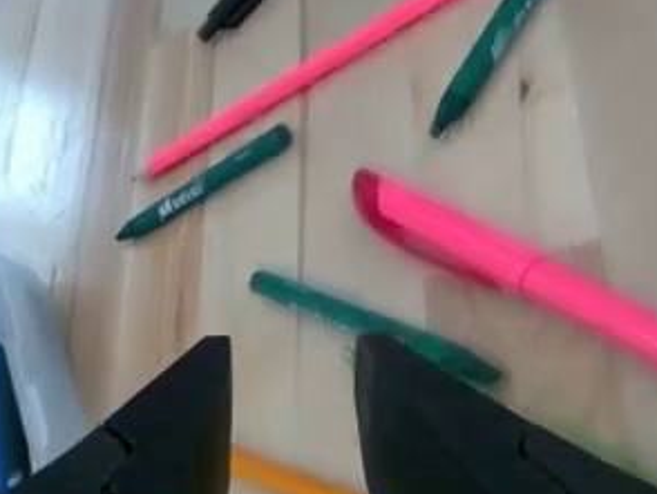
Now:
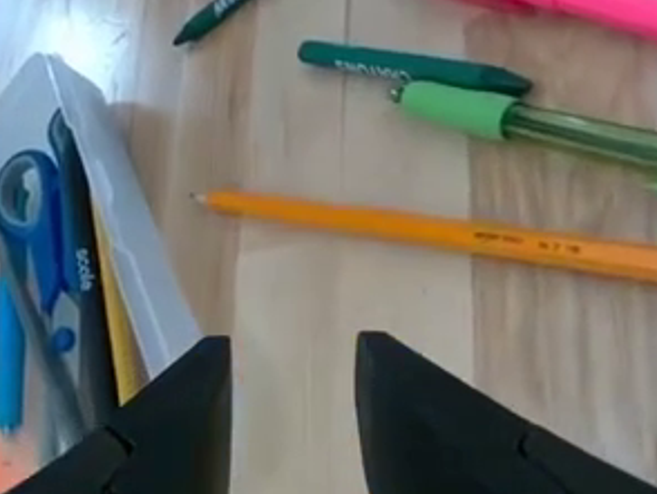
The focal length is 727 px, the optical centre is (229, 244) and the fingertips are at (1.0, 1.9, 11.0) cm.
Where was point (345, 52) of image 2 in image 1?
[300, 295]
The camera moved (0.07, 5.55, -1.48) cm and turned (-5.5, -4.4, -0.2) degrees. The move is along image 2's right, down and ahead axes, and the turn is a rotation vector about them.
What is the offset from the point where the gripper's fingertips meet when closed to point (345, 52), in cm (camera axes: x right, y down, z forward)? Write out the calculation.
Match in image 1: (300, 295)
Lens distortion: small
With the camera's turn undone = (300, 295) rotated by (5.5, 4.4, 0.2) degrees = (357, 226)
Disparity in y = 226 − 52 = 174 px
Pixels from centre = 226 − 244 = -18 px
Depth = (focal length × move down − pixels from centre × move ahead) / disparity = (727 × 5.55 − (-18) × (-1.48)) / 174 = (4034.85 − 26.64) / 174 = 4008.21 / 174 = 23.0 cm
Right of the camera = (x − centre x) × depth / focal length = (345 − 229) × 23.0 / 727 = 3.7 cm
Down from the camera = (y − centre y) × depth / focal length = (52 − 244) × 23.0 / 727 = -6.1 cm
Offset = (right, down, depth) − fingertips = (3.7, -6.1, 23.0) − (1.0, 1.9, 11.0) = (2.7, -8.0, 12.0) cm
Between the fingers? no
